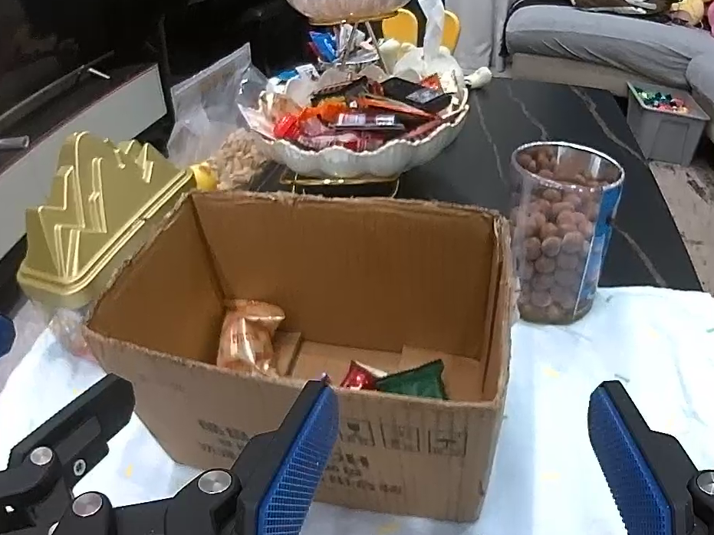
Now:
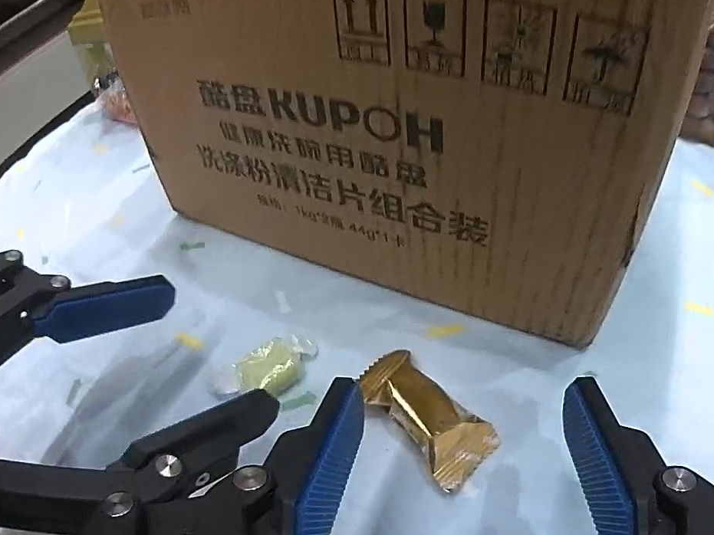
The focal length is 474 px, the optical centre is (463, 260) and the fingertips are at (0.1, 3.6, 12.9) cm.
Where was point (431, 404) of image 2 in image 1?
out of view
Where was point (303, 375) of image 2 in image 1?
out of view
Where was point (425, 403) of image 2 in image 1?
out of view
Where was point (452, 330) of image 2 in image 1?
[394, 527]
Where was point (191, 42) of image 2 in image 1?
[187, 403]
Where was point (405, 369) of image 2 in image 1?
out of view
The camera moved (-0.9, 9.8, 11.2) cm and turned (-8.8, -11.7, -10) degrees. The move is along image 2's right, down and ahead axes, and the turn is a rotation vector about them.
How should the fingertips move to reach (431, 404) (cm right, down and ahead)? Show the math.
In image 1: out of view, so can't triangulate
Depth ≈ 16.0 cm
Right of the camera = (x − centre x) × depth ÷ focal length = (431 − 463) × 16.0 ÷ 474 = -1.1 cm
Down from the camera = (y − centre y) × depth ÷ focal length = (404 − 260) × 16.0 ÷ 474 = 4.9 cm
From the fingertips = (right, down, depth) − fingertips = (-1.1, 4.9, 16.0) − (0.1, 3.6, 12.9) = (-1.2, 1.3, 3.1) cm
Between the fingers? no
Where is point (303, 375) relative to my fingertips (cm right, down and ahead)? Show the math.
In image 1: out of view, so can't triangulate
Depth ≈ 17.7 cm
Right of the camera ≈ -6.4 cm
Down from the camera ≈ 4.6 cm
From the fingertips = (right, down, depth) − fingertips = (-6.4, 4.6, 17.7) − (0.1, 3.6, 12.9) = (-6.5, 1.0, 4.8) cm
Between the fingers? no
